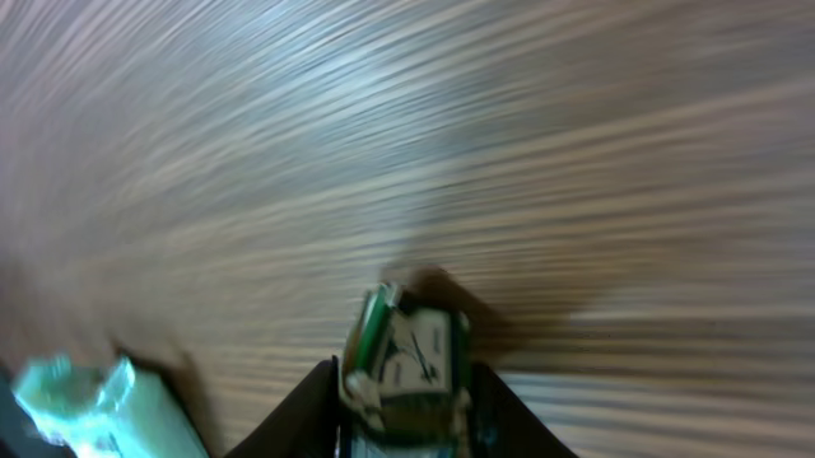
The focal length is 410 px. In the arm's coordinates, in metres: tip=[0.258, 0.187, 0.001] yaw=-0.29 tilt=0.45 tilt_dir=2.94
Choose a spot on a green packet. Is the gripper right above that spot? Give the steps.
Green packet: pixel (405, 360)
Spot straight below the gripper: (402, 379)
Offset right in the picture ≈ 0.004 m
Offset up in the picture ≈ 0.015 m
Picture right, in the arm's axes = (cos(yaw), sin(yaw)) = (cos(-0.29), sin(-0.29)) = (0.958, -0.286)
Picture up, in the arm's axes = (-sin(yaw), cos(yaw)) = (0.286, 0.958)
Move = offset right · picture right + offset up · picture up = 0.004 · (0.958, -0.286) + 0.015 · (0.286, 0.958) = (0.008, 0.013) m
Goal = tip + move = (0.258, 0.187) + (0.008, 0.013) = (0.266, 0.200) m
Length of the move = √(0.008² + 0.013²) = 0.015 m
Lined up (within 0.02 m)? 0.015 < 0.02, so yes
